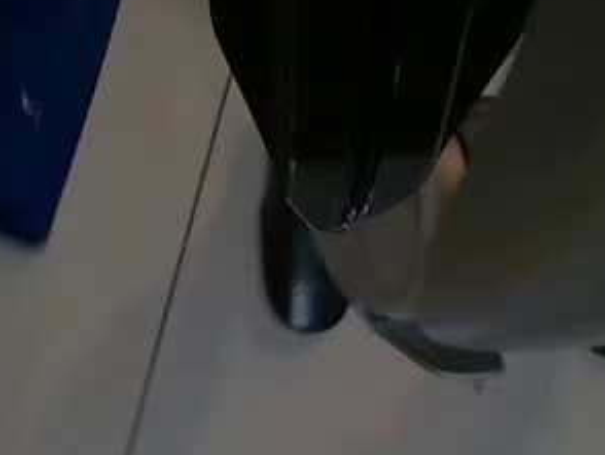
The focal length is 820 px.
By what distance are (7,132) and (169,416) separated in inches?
9.24

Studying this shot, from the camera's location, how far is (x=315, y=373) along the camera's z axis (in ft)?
2.009

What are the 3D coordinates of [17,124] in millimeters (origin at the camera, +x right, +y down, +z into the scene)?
(-204, -73, 587)

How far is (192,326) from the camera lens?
0.589 meters

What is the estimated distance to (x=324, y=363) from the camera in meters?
0.616

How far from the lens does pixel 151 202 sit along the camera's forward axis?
1.983 feet

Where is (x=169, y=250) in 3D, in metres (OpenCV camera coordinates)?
(-0.098, 0.018, 0.604)

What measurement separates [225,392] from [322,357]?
0.079m

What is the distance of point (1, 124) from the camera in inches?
23.10

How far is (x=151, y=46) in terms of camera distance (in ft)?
1.979

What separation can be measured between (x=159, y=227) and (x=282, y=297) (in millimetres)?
106

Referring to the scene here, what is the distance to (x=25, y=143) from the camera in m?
0.586

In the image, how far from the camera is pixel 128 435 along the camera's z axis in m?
0.574

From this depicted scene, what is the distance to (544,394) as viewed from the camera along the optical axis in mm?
639

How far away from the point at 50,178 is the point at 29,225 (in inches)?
1.47

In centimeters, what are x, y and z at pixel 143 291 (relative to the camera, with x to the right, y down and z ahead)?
(-11.6, 4.7, 58.9)

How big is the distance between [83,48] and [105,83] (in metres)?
0.030
